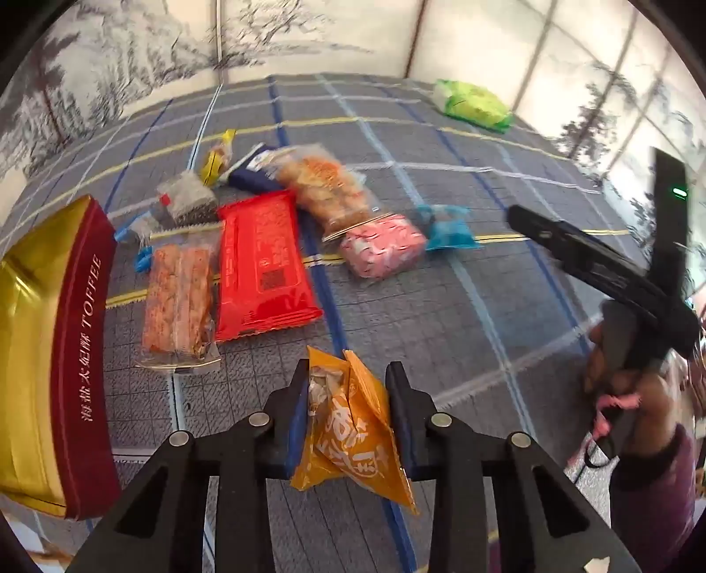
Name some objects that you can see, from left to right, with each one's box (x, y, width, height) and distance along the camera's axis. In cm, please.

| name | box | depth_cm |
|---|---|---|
| small blue packet | [134, 246, 19, 27] | 15.2 |
| brown snack bag | [138, 223, 84, 151] | 12.6 |
| yellow snack packet | [199, 129, 37, 58] | 18.9 |
| red snack packet | [216, 191, 107, 151] | 14.8 |
| small blue packet | [219, 143, 64, 51] | 20.1 |
| clear orange snack packet | [264, 144, 121, 97] | 17.1 |
| yellow snack packet | [291, 347, 127, 167] | 8.9 |
| pink snack packet | [340, 214, 87, 65] | 16.0 |
| small blue packet | [417, 204, 64, 47] | 18.5 |
| green snack packet | [432, 80, 80, 53] | 33.6 |

